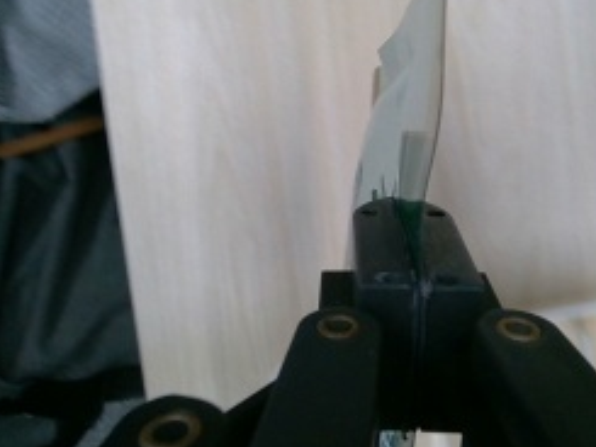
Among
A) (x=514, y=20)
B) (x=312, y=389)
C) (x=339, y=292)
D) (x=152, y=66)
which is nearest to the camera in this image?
(x=312, y=389)

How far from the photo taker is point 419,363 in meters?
0.08

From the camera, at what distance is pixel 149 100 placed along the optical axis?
1.118 ft

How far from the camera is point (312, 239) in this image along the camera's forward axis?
0.33 m

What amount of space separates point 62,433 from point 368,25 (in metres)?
0.49

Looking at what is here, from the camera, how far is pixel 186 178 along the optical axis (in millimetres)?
340

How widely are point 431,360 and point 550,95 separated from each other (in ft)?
0.92

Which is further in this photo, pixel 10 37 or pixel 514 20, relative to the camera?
pixel 10 37

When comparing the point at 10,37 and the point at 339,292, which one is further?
the point at 10,37

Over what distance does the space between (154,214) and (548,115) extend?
25.3 centimetres

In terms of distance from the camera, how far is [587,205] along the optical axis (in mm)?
308

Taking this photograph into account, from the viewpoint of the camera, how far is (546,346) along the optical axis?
67 mm

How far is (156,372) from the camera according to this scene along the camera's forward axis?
0.35 metres

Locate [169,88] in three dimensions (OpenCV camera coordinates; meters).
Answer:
(-0.080, -0.085, 0.338)

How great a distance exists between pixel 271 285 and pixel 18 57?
27.1 cm

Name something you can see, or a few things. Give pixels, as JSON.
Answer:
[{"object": "pouch", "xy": [409, 115]}]

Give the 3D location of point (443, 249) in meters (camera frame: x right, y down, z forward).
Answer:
(0.025, 0.004, 0.090)

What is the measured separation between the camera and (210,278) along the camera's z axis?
1.122 feet
